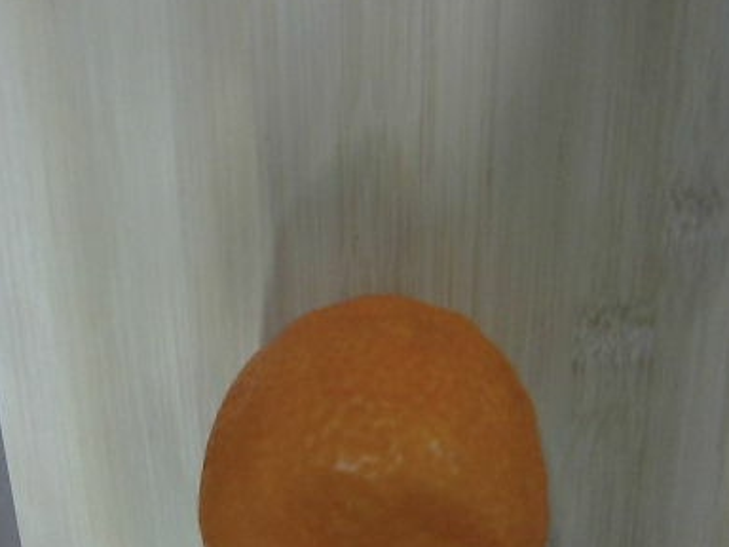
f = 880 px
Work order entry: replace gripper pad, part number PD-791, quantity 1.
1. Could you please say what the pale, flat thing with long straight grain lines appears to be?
A wooden board or tabletop
2. Relative to the camera, is the small glossy orange located at (374, 483) nearer than the point at (682, 25)? (yes/no)
Yes
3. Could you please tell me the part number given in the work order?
The part number is PD-791.
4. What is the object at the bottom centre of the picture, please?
It is an orange citrus fruit, such as an orange or a mandarin.
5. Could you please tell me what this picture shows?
A round orange citrus fruit rests on a pale wooden surface with visible grain, with its lower part cut off by the edge of the picture.
